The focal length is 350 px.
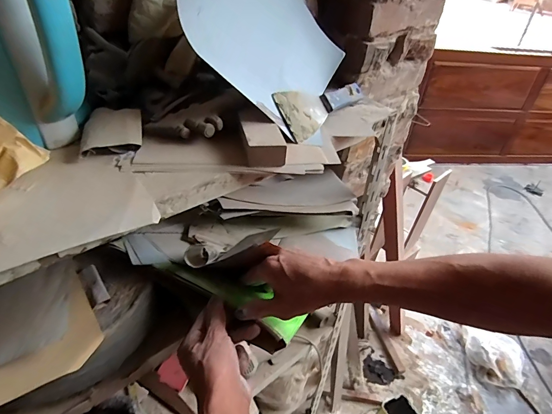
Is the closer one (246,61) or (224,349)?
(224,349)

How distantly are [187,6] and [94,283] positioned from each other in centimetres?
35.0

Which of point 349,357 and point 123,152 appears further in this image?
point 349,357

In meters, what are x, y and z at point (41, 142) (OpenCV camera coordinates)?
(-0.263, -0.073, 0.400)

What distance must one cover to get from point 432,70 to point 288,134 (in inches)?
83.56

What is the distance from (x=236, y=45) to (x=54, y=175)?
0.248 meters

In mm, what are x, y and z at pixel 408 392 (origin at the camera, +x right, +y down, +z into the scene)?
(535, 744, 1376)

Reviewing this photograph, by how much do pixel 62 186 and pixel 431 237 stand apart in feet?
6.622

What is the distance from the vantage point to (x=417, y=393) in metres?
1.371

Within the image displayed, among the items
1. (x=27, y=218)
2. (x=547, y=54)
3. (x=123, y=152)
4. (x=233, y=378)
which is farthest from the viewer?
(x=547, y=54)

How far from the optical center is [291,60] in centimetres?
49.7

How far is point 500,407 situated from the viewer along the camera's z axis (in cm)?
135.1

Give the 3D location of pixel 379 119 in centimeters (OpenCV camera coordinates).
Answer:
(17.1, -14.4, 55.9)

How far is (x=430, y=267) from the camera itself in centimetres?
35.5

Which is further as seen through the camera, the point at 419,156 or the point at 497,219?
the point at 419,156

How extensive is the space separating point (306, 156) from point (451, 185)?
228.1cm

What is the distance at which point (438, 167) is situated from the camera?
2.560 metres

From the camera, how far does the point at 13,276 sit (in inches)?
11.74

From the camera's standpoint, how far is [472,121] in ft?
7.812

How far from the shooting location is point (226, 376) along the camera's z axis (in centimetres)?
36.4

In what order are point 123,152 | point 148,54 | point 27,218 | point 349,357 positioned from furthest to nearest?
point 349,357 → point 148,54 → point 123,152 → point 27,218

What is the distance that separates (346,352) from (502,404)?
661mm

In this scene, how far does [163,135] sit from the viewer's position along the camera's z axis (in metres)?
0.432
